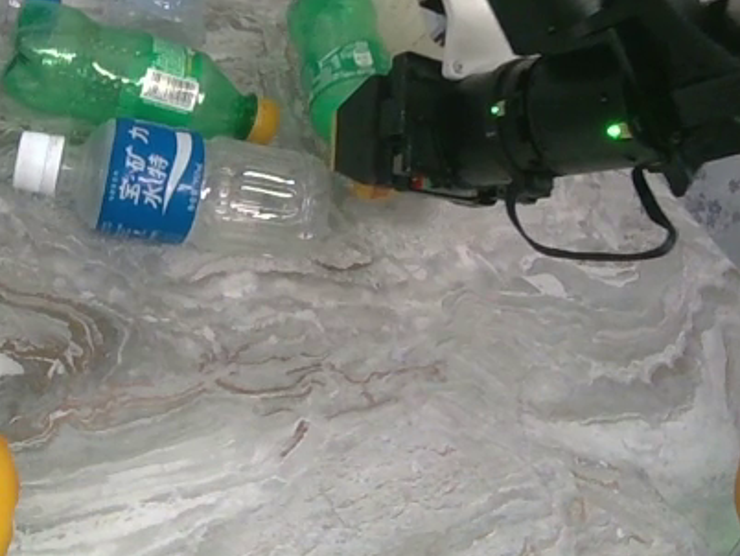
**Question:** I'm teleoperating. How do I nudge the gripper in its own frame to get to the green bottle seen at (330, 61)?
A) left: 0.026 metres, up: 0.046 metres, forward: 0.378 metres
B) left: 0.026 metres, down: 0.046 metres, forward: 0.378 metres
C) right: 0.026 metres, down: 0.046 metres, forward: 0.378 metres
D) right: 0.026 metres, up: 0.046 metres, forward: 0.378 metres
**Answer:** B

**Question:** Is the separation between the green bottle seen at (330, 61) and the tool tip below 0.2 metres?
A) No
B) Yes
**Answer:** A

